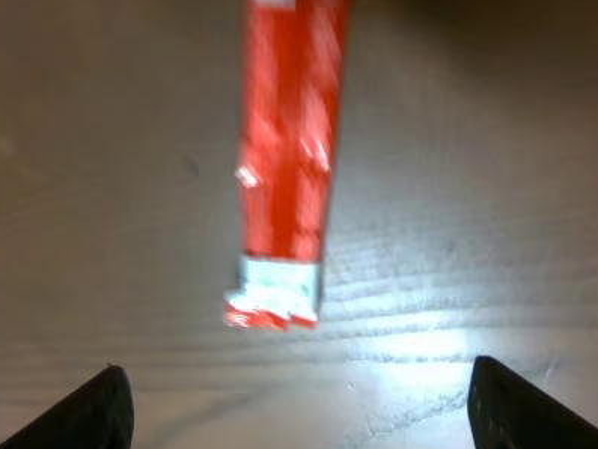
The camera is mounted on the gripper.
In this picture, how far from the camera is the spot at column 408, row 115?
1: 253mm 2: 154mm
2
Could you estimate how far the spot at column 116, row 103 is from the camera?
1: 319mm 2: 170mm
2
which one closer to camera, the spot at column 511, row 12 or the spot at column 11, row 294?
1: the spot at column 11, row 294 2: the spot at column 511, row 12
2
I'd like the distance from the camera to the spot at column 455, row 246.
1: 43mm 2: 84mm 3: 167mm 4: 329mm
3
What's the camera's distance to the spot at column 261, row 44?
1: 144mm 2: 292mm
1
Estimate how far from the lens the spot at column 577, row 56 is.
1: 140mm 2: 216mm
1
